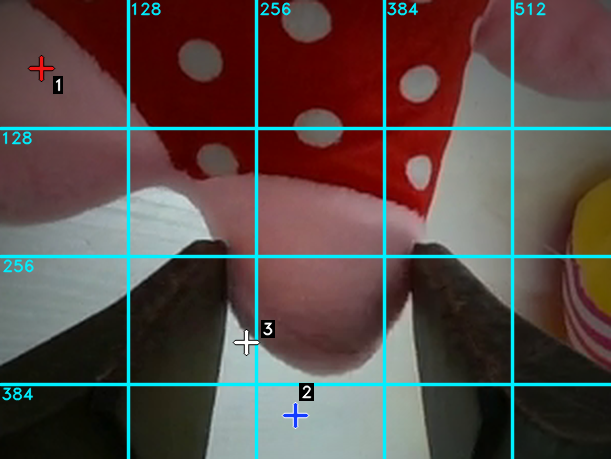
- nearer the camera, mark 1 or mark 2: mark 1
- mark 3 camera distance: 253 mm
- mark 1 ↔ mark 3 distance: 132 mm
